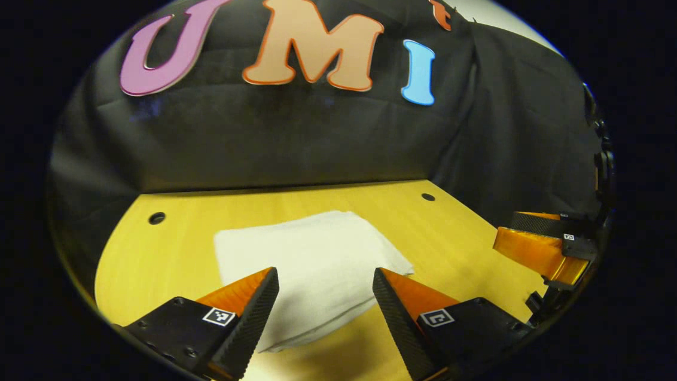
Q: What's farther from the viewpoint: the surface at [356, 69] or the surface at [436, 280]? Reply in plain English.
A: The surface at [356, 69] is the more distant one.
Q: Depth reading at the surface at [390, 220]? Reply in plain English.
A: About 0.451 m.
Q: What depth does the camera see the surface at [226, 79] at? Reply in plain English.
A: 0.269 m.
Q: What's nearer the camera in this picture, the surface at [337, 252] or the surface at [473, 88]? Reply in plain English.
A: The surface at [337, 252], it seems.
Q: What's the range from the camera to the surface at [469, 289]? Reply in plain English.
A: Looks like 0.257 m.
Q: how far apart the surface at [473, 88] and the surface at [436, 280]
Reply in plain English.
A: 0.706 m or so.
